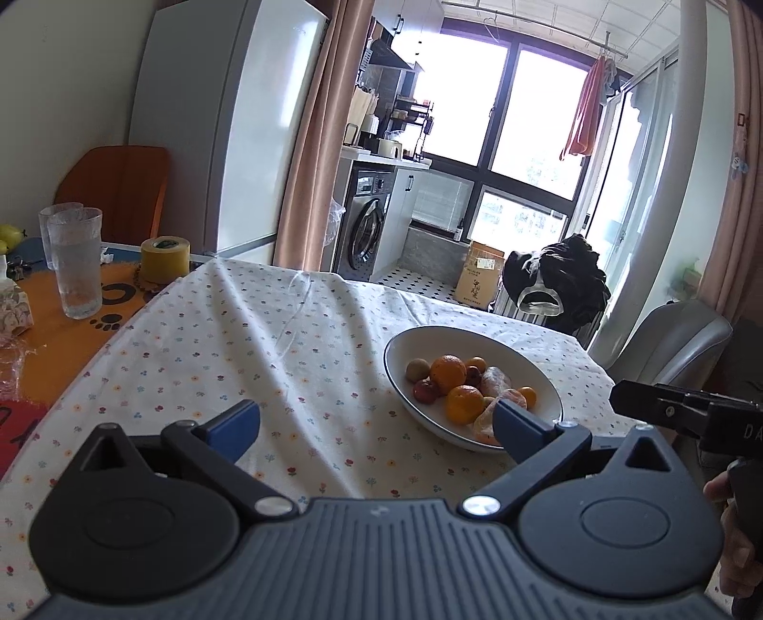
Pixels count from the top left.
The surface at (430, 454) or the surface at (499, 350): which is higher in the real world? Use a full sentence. Of the surface at (430, 454) and the surface at (499, 350), the surface at (499, 350) is higher.
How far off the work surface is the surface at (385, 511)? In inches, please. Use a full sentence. The surface at (385, 511) is 6.8 in above the work surface.
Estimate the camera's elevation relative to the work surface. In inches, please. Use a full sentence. The camera is 9.0 in above the work surface.
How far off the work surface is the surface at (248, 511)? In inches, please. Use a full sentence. Relative to the work surface, the height of the surface at (248, 511) is 6.5 in.
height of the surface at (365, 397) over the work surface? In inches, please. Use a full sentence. Measured up from the work surface, the surface at (365, 397) is at 0.0 in.
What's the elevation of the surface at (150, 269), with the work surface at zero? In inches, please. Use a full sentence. Measured up from the work surface, the surface at (150, 269) is at 0.6 in.
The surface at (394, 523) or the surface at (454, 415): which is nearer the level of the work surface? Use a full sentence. Of the surface at (394, 523) and the surface at (454, 415), the surface at (454, 415) is lower.
